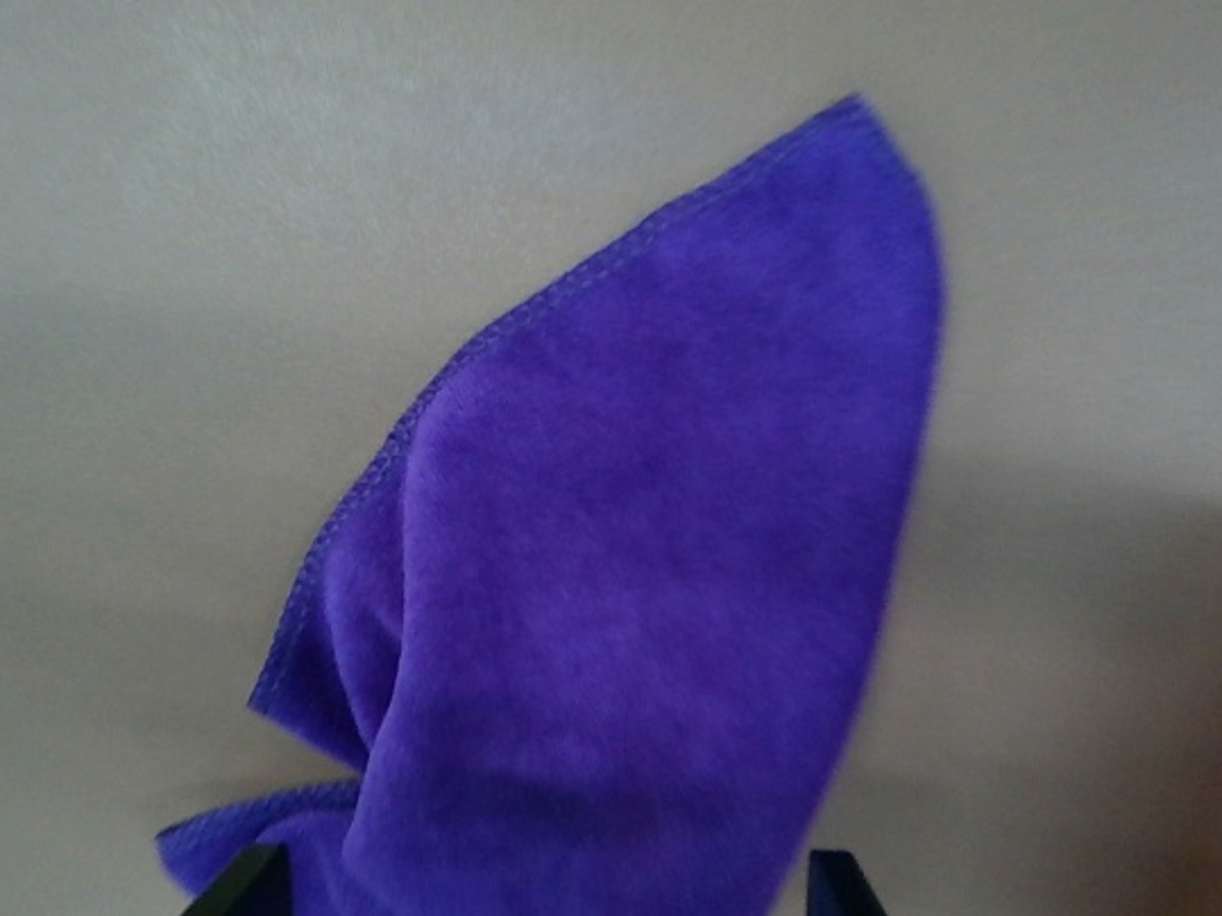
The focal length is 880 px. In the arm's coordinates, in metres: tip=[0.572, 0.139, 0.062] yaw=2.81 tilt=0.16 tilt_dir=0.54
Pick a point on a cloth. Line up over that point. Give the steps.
Cloth: at (635, 681)
Where the gripper would land: (581, 777)
Offset right in the image ~ 0.012 m
Offset up in the image ~ 0.019 m
Image right, in the arm's axes = (cos(yaw), sin(yaw)) = (cos(2.81), sin(2.81)) = (-0.946, 0.326)
Image up, in the arm's axes = (-sin(yaw), cos(yaw)) = (-0.326, -0.946)
Move = offset right * image right + offset up * image up = 0.012 * (-0.946, 0.326) + 0.019 * (-0.326, -0.946) = (-0.018, -0.014) m
Target = tip + move = (0.572, 0.139) + (-0.018, -0.014) = (0.554, 0.125) m
Length of the move = sqrt((-0.018)**2 + (-0.014)**2) = 0.023 m
Lined up before moving (within 0.02 m)? 0.023 >= 0.02, so no
